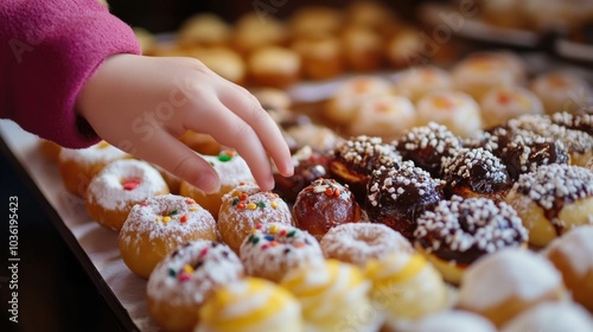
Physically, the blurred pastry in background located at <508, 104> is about 46 mm in length.
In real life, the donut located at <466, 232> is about 53 mm long.
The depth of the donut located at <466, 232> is 501 mm.
